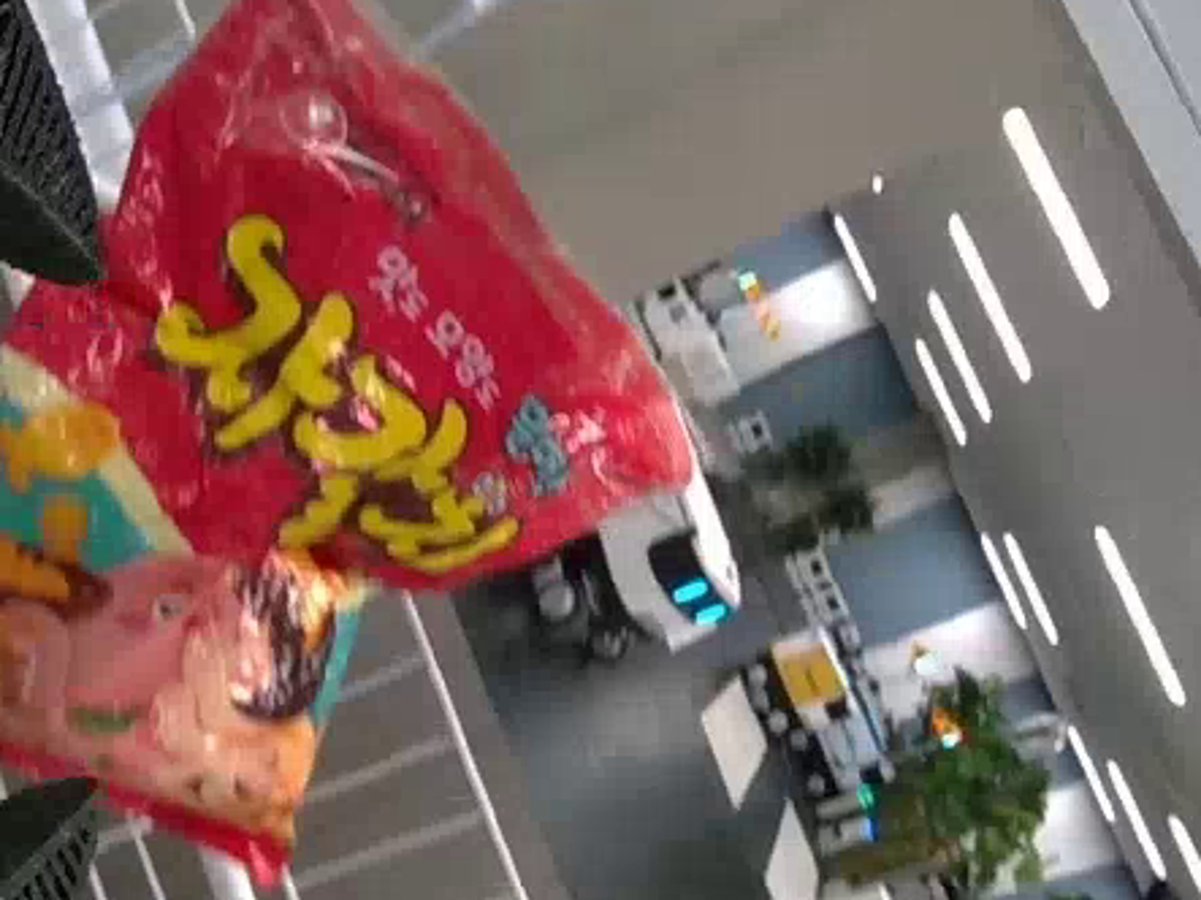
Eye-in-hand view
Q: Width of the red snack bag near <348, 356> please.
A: around 146 mm
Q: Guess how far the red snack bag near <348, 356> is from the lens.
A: around 243 mm
